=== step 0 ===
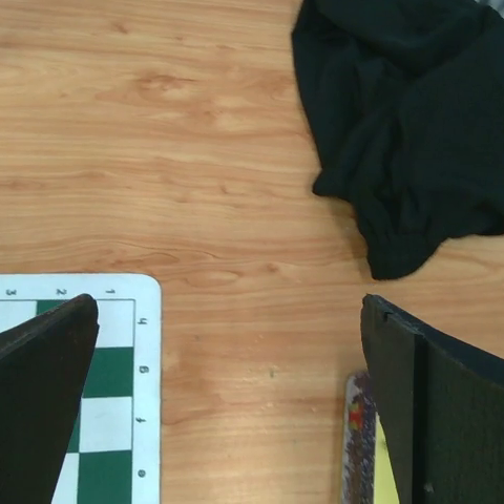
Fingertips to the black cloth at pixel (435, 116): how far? Measured from the fingertips, the black cloth at pixel (435, 116) is 27.7 cm away.
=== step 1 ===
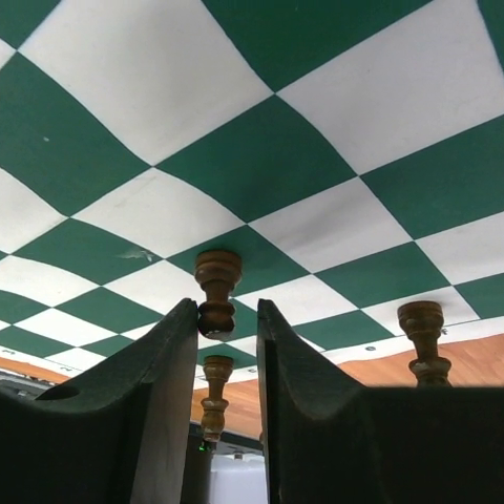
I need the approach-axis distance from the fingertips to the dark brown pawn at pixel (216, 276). The axial distance from the jaws to the dark brown pawn at pixel (216, 276) is 0.8 cm.
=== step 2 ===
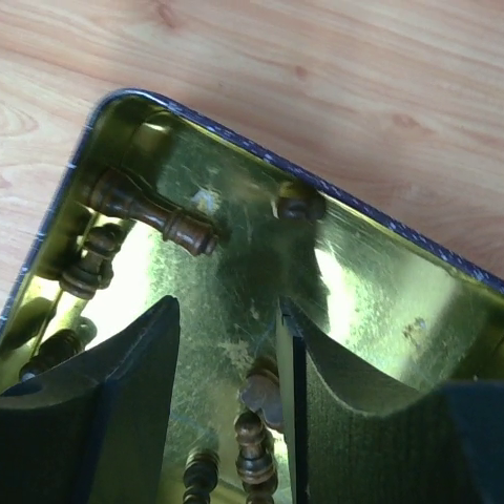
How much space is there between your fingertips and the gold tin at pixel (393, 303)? From the fingertips, the distance to the gold tin at pixel (393, 303) comes to 7.4 cm.
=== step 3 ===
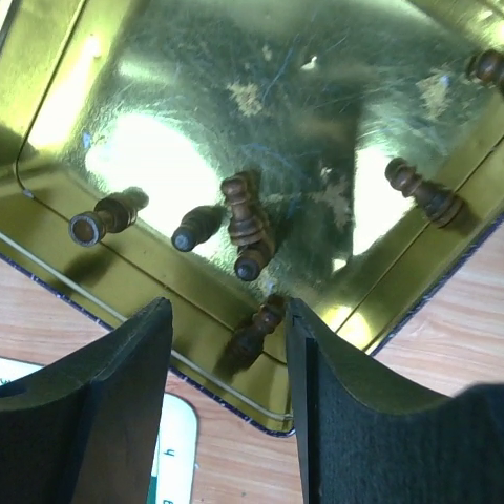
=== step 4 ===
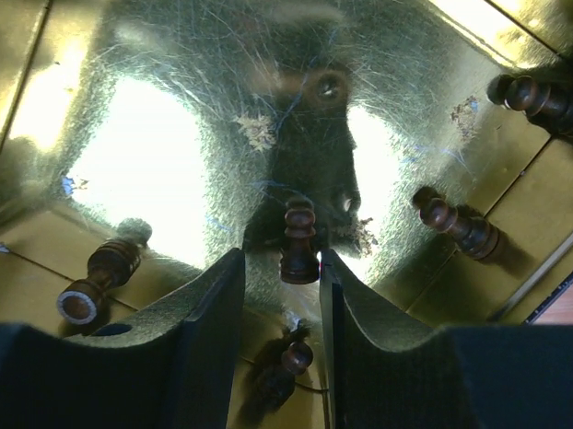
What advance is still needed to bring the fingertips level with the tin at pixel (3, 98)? For the fingertips to be even with the tin at pixel (3, 98), the arm must advance 2.8 cm.
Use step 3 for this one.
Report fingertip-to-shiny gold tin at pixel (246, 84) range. The shiny gold tin at pixel (246, 84) sits 9.4 cm from the gripper's fingertips.
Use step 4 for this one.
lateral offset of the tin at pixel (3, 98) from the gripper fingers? For the fingers to line up with the tin at pixel (3, 98), the hand should shift 9.1 cm left.
